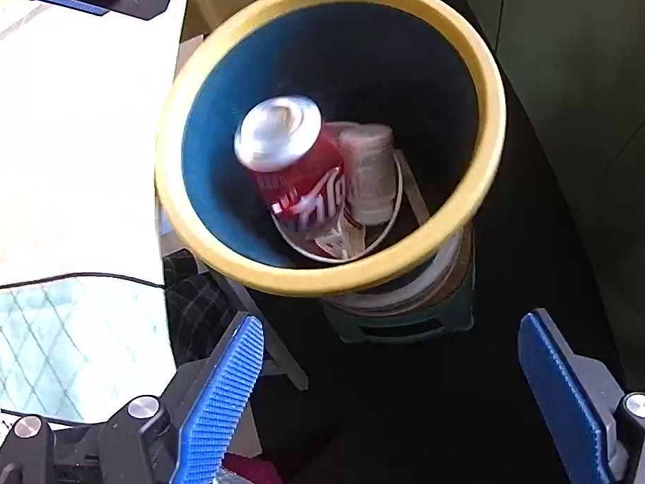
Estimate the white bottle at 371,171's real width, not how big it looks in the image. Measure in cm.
4.8cm
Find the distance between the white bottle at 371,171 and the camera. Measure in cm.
37.9cm
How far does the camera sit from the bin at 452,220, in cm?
22.7cm
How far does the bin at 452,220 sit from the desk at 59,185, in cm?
24.4cm
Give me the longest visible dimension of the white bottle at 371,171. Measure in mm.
94mm
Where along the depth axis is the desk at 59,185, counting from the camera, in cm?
21.8cm
